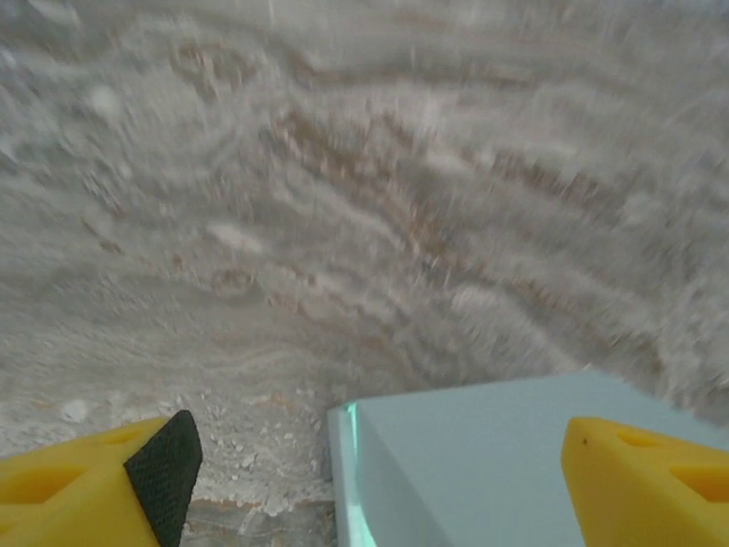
Measured from the camera, pixel 128,64 is 26.8 centimetres away.
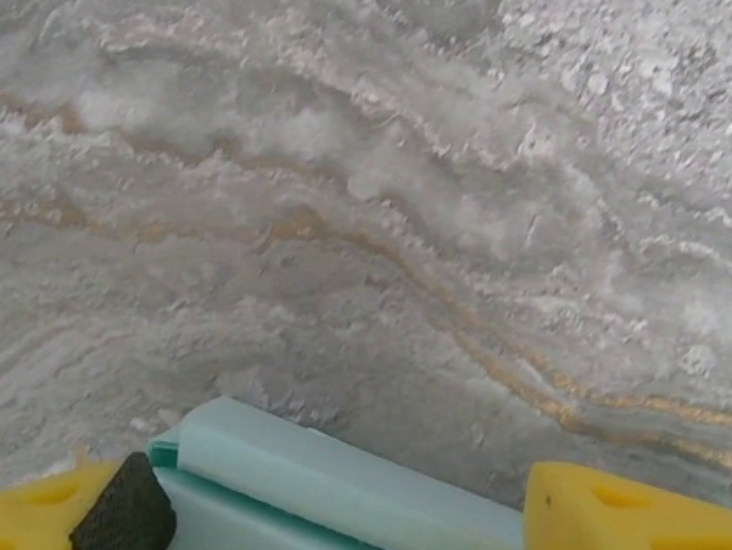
Measured from the camera, pixel 596,410 is 13.8 centimetres away.
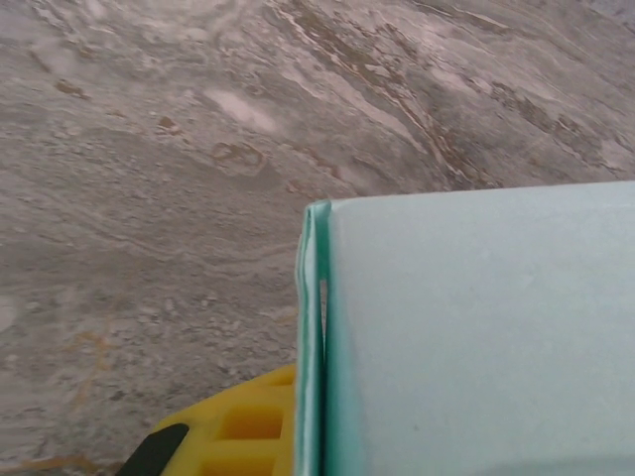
Measured from the camera, pixel 223,55 is 17.9 centimetres away.
